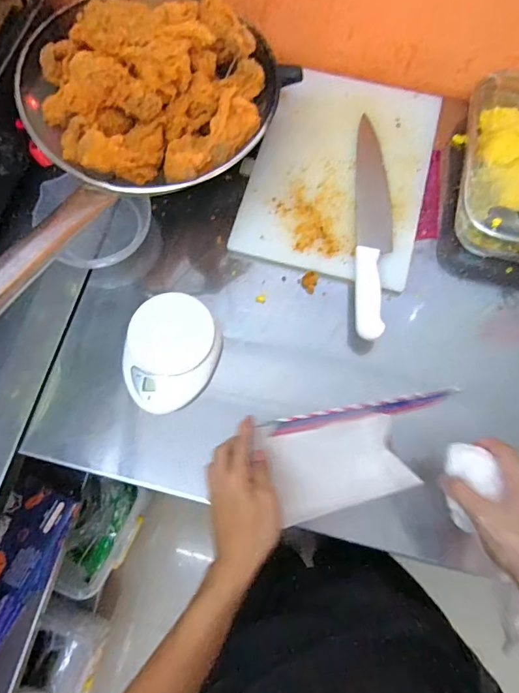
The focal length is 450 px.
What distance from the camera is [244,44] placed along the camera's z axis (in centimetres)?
55.4

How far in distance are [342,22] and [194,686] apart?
842 millimetres

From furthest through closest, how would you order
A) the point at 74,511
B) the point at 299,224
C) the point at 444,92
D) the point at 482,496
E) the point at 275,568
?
the point at 74,511 > the point at 444,92 > the point at 299,224 > the point at 275,568 > the point at 482,496

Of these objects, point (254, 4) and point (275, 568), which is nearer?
point (275, 568)

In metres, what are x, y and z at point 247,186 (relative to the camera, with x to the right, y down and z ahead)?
(-0.018, -0.234, 0.662)

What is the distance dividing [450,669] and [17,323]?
29.39 inches

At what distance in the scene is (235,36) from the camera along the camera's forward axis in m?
0.547

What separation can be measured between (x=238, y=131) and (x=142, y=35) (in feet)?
0.455

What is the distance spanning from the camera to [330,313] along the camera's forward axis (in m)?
0.631

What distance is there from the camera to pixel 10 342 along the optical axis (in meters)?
0.739

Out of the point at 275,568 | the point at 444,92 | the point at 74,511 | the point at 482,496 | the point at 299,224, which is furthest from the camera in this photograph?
the point at 74,511

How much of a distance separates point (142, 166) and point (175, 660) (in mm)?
509

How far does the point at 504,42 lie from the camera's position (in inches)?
25.72

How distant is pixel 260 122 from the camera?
55.3cm

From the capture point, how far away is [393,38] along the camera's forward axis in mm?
677

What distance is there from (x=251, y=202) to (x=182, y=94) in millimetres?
166

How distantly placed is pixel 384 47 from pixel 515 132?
23.4 centimetres

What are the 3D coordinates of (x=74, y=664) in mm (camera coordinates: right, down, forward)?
(-408, 701, 979)

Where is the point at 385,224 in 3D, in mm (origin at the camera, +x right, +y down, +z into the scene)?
(176, -171, 633)

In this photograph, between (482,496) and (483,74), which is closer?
(482,496)

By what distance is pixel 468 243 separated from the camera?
61.7cm

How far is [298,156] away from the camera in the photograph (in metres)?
0.673
